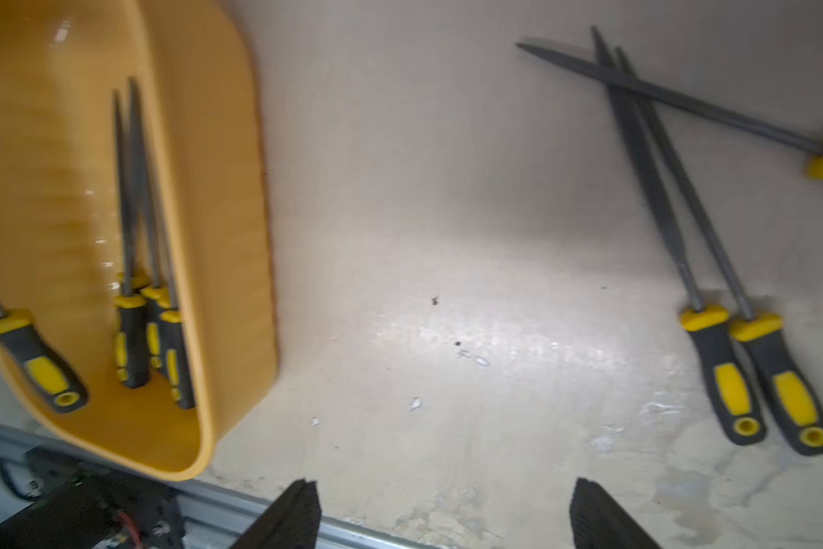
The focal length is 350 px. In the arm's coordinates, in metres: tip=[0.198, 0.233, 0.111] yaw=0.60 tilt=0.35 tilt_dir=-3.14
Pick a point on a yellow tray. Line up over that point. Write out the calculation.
Yellow tray: at (45, 57)
Going straight down, the gripper lands at: (500, 356)
Error right in the picture ≈ -0.269 m
Error up in the picture ≈ 0.151 m
Picture right, in the arm's axes = (cos(yaw), sin(yaw)) = (cos(0.60), sin(0.60)) = (0.825, 0.565)
Picture up, in the arm's axes = (-sin(yaw), cos(yaw)) = (-0.565, 0.825)
Move = error right · picture right + error up · picture up = -0.269 · (0.825, 0.565) + 0.151 · (-0.565, 0.825) = (-0.307, -0.027) m
Target = tip + move = (0.198, 0.233) + (-0.307, -0.027) = (-0.109, 0.206) m
Distance to move = √((-0.307)² + (-0.027)²) = 0.308 m
Lined up before moving (within 0.02 m)? 0.308 ≥ 0.02, so no
